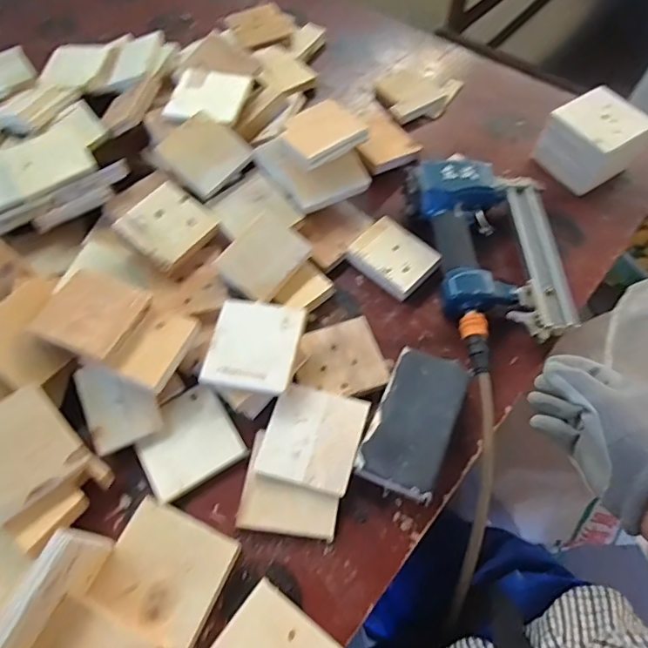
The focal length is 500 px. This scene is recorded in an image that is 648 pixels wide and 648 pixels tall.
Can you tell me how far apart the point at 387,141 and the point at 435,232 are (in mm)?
162

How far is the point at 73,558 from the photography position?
40.1 centimetres

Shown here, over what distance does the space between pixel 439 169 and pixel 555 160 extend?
17.6cm

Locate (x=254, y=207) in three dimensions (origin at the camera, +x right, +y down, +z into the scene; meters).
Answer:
(-0.083, -0.140, 0.606)

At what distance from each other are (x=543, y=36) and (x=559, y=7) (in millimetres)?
126

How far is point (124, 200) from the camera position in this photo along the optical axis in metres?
0.621

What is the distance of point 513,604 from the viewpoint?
0.467 meters

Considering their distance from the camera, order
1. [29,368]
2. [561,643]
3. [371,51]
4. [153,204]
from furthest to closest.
[371,51] → [153,204] → [29,368] → [561,643]

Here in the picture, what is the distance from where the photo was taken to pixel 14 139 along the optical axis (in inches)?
26.24

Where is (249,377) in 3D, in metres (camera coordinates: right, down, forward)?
(-0.074, 0.053, 0.499)

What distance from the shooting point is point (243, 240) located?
0.567 m

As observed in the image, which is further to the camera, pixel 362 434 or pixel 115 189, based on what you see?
pixel 115 189

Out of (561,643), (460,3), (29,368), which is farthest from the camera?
(460,3)

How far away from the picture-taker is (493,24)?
6.907ft

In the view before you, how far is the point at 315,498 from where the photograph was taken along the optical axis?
1.542ft

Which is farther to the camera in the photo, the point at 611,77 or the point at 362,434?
the point at 611,77

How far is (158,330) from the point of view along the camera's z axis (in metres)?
0.510

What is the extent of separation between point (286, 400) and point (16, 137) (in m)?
0.518

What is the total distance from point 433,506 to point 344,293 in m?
0.252

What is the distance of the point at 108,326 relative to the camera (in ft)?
1.626

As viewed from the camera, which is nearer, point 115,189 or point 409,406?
point 409,406

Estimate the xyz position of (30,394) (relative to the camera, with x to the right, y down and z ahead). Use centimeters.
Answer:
(-28.1, 6.7, 48.4)

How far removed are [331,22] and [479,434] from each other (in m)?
0.724
